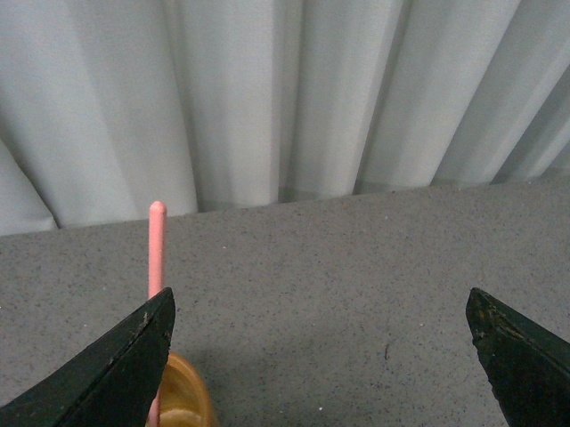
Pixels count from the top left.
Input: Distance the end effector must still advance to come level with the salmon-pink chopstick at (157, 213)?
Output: Approximately 7.8 centimetres
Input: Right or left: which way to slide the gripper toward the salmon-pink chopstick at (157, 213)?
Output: Left
